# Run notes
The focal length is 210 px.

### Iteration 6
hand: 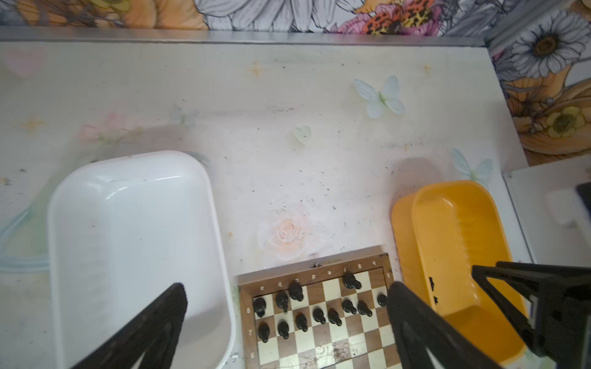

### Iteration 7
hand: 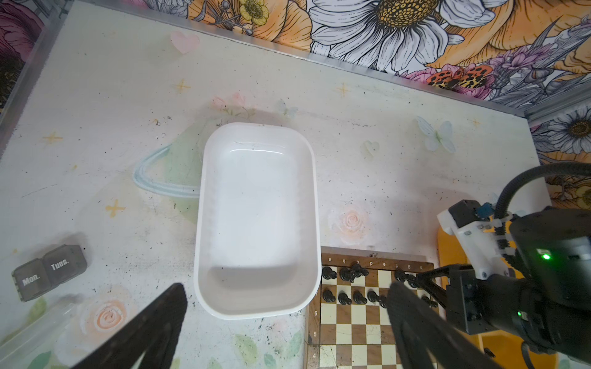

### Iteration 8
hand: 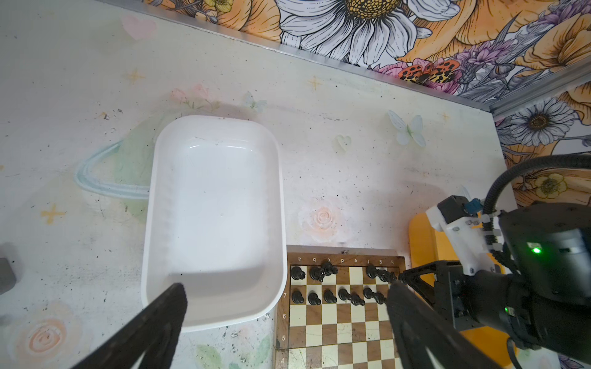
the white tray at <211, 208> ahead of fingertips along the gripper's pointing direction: 20.7 cm.
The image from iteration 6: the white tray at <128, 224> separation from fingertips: 28.9 cm.
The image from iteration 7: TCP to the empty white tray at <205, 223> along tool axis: 17.1 cm.
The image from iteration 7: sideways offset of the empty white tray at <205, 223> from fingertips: 11.2 cm left.
